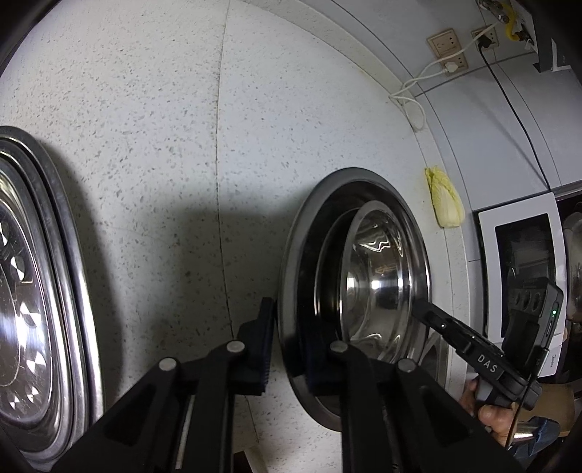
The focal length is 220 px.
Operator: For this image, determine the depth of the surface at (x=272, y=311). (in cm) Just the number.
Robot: 10.0
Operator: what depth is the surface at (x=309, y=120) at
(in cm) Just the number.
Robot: 19.8
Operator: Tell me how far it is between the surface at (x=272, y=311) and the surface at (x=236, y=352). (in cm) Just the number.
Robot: 3.1
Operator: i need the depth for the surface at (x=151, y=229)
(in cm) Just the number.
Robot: 10.0
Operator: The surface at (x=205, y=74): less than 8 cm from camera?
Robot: No
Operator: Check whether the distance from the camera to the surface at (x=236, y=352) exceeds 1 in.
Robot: Yes
